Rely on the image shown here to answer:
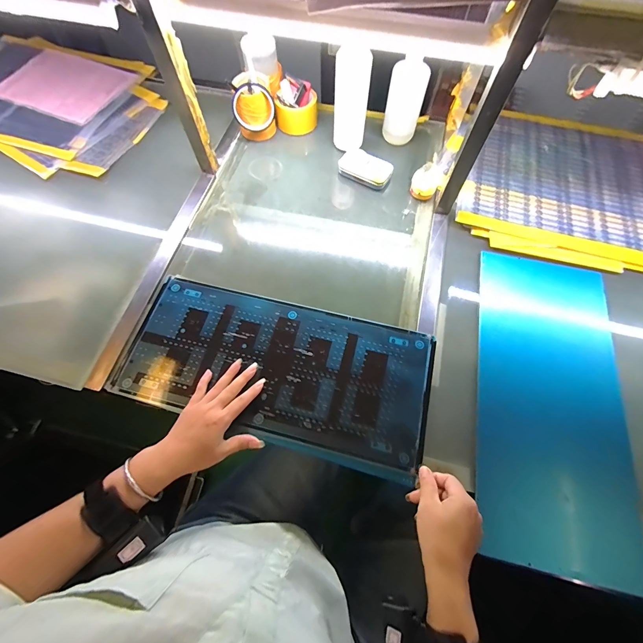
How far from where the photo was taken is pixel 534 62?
1322 millimetres

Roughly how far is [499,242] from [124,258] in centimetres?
73.1

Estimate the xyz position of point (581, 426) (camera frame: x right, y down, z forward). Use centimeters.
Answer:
(41.7, 16.9, 50.0)

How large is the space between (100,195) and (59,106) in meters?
0.226

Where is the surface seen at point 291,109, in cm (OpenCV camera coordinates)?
(-6.7, -47.1, 69.1)

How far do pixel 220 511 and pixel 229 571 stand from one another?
25.8 centimetres

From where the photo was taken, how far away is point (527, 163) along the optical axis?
69.1 centimetres

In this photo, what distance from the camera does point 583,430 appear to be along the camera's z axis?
496 mm

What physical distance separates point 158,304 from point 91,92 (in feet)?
2.002

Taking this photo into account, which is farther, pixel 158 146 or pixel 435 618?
pixel 158 146

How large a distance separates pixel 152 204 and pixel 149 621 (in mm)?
852

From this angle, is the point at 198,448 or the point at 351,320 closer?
the point at 198,448

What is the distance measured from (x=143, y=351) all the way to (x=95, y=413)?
70.0cm

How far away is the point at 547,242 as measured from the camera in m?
0.610

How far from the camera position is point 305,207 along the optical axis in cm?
63.9

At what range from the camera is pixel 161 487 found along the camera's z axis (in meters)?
0.387

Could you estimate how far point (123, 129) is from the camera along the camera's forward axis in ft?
2.364

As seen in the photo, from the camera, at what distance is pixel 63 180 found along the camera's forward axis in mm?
680

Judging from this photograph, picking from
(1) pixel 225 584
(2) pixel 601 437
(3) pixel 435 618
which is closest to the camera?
(1) pixel 225 584

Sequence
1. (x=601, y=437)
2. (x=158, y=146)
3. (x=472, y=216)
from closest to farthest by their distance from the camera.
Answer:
(x=601, y=437), (x=472, y=216), (x=158, y=146)

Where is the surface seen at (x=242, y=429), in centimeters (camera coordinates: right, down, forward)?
(-11.7, 16.1, 46.4)

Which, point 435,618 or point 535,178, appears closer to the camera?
point 435,618

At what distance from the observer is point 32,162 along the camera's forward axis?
69.1 cm
